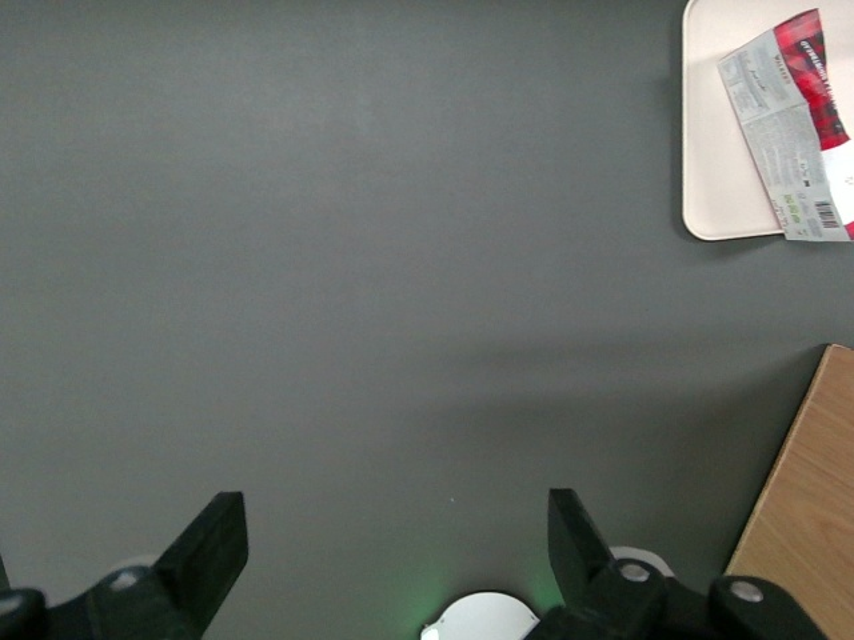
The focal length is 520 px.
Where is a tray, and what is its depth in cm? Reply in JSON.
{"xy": [714, 160], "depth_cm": 57.4}
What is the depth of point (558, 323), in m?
0.625
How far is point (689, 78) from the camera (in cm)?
55.5
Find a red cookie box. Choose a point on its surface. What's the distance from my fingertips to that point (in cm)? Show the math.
Where the fingertips would meet: at (392, 492), depth ≈ 16.3 cm
Red cookie box: at (790, 120), depth ≈ 49.6 cm
Forward = object depth - fingertip depth = 49.6 - 16.3 = 33.3 cm
Right of the fingertips ≈ 35.9 cm
Down from the fingertips ≈ -25.1 cm
Distance = sqrt(forward^2 + right^2 + down^2) = sqrt(33.3^2 + 35.9^2 + (-25.1)^2) = 55.0 cm
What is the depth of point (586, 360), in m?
0.636
